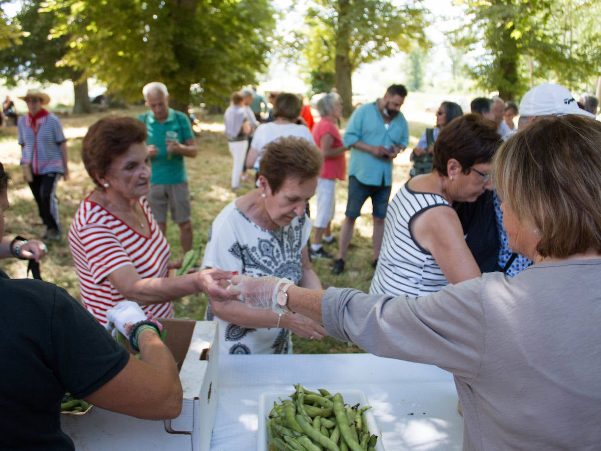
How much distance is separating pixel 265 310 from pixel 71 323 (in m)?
1.20

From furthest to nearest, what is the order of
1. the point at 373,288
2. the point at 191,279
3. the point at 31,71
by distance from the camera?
1. the point at 31,71
2. the point at 373,288
3. the point at 191,279

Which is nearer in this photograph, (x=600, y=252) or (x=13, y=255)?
(x=600, y=252)

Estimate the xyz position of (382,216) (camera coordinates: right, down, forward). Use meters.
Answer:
(0.99, -0.11, 5.70)

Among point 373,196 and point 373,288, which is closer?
point 373,288

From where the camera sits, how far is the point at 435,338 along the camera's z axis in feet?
3.78

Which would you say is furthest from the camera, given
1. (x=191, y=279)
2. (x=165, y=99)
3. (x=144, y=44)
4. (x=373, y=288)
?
(x=144, y=44)

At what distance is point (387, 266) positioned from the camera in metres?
2.44

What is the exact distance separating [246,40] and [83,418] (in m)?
13.6

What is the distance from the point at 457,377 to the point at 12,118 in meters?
26.5

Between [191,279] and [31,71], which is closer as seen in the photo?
[191,279]

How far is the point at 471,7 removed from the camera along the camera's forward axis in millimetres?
15822

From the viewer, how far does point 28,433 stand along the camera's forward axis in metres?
1.09

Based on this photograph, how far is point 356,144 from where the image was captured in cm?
539

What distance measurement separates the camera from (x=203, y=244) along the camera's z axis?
6.59 m

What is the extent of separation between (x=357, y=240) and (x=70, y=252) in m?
3.89

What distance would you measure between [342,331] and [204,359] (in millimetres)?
545

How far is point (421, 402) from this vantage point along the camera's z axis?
1950 millimetres

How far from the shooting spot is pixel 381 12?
60.1ft

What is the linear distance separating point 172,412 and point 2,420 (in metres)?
0.42

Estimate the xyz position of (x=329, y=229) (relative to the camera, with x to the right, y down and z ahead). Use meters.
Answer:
(0.42, 0.05, 6.78)

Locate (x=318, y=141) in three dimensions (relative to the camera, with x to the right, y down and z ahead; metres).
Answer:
(0.23, -1.08, 6.06)

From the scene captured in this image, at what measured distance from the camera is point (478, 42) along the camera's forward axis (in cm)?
1671
